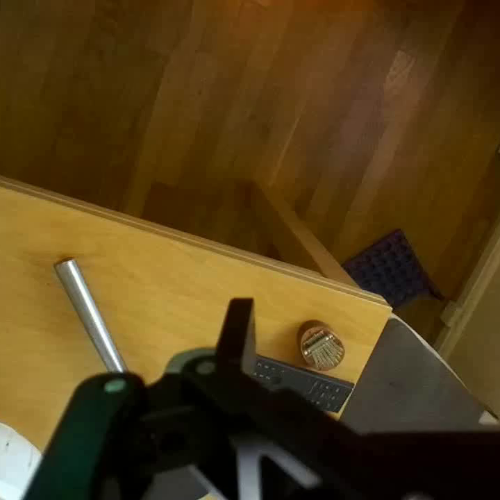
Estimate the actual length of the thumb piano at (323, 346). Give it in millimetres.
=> 66 millimetres, roughly.
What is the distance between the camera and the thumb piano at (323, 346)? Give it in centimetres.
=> It's 59.9 centimetres away.
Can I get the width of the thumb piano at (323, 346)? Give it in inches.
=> About 1.8 inches across.
